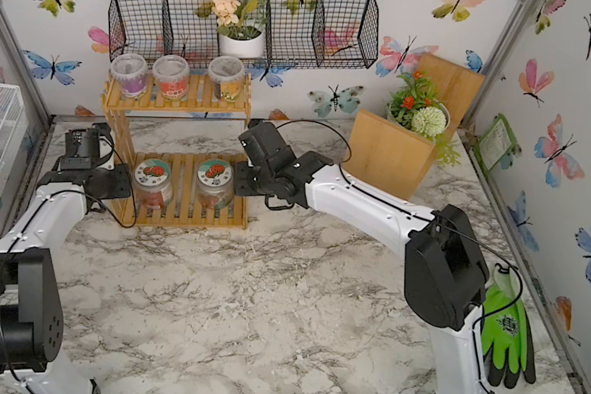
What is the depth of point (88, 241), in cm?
99.3
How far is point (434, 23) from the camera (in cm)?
104.8
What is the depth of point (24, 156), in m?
1.19
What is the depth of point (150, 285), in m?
0.93
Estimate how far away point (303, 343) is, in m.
0.85
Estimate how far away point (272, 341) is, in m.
0.86
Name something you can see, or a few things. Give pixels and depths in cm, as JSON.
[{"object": "small green framed sign", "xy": [500, 139], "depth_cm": 112.1}, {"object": "red green potted plant", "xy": [415, 108], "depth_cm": 93.9}, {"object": "white pot with flowers", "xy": [237, 3], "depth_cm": 83.7}]
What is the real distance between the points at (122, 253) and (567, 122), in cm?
97.7
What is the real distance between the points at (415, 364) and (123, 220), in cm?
66.2
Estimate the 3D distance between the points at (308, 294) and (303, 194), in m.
0.34
